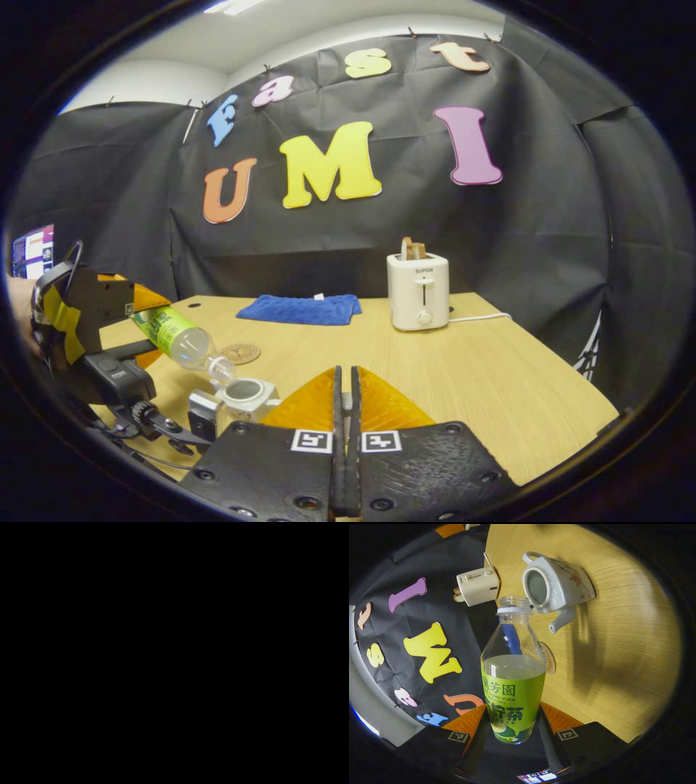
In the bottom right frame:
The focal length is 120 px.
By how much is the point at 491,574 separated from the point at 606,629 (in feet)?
1.335

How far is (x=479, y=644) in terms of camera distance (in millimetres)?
580

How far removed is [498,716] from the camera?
99 mm

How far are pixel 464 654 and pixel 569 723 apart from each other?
2.006 ft

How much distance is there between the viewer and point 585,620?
0.525ft

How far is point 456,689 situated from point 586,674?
0.708 m

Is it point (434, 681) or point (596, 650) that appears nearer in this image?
point (596, 650)

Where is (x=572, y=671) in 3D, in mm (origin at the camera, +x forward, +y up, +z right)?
(242, -46, 115)

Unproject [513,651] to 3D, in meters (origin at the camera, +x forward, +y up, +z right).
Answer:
(0.091, 0.002, -0.007)

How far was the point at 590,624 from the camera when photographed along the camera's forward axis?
0.153 metres

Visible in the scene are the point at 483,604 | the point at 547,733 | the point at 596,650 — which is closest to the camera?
the point at 547,733

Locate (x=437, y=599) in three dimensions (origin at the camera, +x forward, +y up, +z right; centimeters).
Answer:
(43.0, 35.1, -45.5)

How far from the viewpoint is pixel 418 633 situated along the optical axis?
1.452 ft

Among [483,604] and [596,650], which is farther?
[483,604]

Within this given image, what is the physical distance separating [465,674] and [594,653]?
2.110 ft

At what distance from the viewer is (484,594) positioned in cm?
36.2

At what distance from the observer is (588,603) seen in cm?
13.4

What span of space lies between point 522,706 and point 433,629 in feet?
2.133

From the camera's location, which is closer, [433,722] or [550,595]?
[550,595]

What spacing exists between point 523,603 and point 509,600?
1.4 centimetres

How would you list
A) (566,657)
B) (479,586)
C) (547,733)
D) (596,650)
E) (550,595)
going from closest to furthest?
(547,733) < (550,595) < (596,650) < (566,657) < (479,586)

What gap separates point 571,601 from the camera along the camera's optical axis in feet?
0.305

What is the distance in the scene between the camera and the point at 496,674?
8.8 cm
